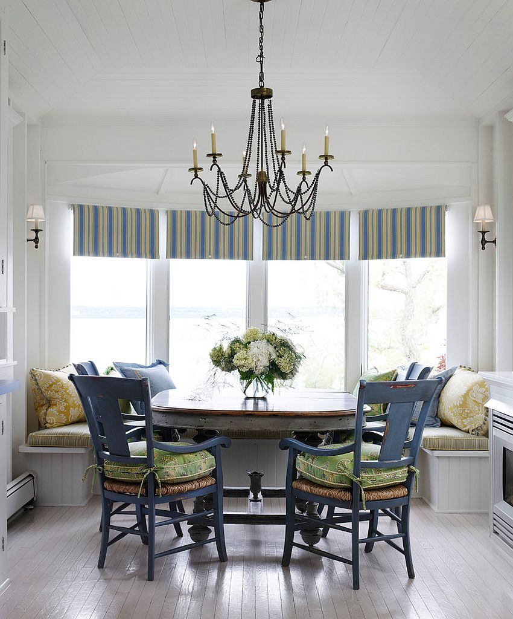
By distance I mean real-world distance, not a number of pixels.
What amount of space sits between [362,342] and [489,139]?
78.1 inches

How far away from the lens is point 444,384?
4.64 meters

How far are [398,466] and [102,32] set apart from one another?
3045 mm

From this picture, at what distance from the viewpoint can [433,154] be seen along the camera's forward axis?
15.7 feet

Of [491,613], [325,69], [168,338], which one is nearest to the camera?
[491,613]

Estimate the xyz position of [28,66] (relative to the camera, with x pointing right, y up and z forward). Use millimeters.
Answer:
(-1457, 1553, 3881)

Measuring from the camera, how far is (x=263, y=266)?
557 centimetres

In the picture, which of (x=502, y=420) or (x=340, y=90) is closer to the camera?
(x=502, y=420)

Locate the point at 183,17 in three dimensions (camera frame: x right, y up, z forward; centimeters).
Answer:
(-43, 170, 354)

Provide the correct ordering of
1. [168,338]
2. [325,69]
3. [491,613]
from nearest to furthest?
[491,613]
[325,69]
[168,338]

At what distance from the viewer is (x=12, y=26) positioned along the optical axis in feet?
11.3

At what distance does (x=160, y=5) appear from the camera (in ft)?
11.2

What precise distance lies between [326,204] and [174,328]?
5.86 ft

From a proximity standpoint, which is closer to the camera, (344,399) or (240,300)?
(344,399)

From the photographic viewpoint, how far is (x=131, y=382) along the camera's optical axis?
9.57 feet

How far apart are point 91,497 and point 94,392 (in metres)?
1.77

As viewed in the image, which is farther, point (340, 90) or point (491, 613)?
point (340, 90)

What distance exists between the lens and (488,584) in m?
3.02

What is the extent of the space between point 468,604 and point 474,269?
2.65 meters

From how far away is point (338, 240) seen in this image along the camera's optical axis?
18.0ft

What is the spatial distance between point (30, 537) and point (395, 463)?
223cm

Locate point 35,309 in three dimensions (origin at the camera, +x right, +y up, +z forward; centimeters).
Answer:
(-172, 0, 472)

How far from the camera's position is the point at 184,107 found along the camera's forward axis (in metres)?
4.61
